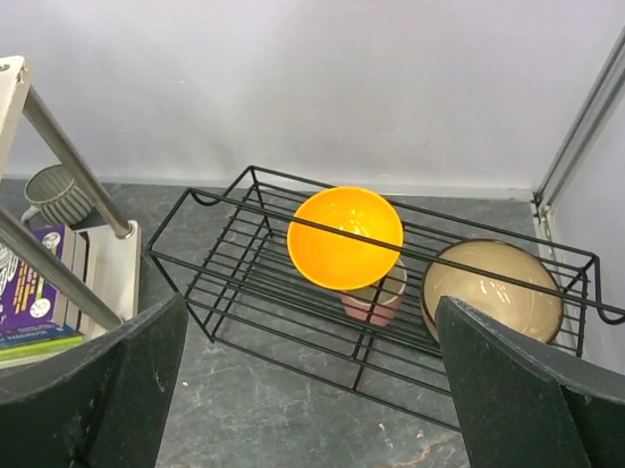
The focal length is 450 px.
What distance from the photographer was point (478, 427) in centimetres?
11.1

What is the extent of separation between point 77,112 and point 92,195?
22.6 cm

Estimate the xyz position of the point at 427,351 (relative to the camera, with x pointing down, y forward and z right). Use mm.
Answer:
(157, 586, 153)

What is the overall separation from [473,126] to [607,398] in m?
0.67

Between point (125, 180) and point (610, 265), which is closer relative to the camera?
point (610, 265)

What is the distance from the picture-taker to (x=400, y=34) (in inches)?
22.42

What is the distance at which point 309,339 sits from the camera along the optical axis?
0.62m

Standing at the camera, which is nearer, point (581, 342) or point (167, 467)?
point (581, 342)

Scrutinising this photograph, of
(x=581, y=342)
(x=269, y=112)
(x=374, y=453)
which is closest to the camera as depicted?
(x=581, y=342)

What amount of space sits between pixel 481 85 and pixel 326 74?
0.712 ft

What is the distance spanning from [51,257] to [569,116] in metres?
0.69

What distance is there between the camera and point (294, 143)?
73.9cm

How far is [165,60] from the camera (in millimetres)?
637

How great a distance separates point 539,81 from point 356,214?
326 mm

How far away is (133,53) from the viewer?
2.074 ft

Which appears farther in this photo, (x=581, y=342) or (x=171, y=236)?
(x=171, y=236)

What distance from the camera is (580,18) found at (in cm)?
52.8

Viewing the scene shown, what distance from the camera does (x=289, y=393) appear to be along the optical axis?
0.58 metres

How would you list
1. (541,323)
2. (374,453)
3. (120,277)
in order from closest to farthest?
(541,323), (374,453), (120,277)

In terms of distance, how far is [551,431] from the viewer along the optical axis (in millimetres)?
76

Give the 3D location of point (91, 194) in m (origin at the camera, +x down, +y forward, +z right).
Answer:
(-0.053, 0.588, -0.293)

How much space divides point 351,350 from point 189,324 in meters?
0.24

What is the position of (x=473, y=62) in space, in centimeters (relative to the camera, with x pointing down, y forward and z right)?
(-22.8, 58.9, 21.4)
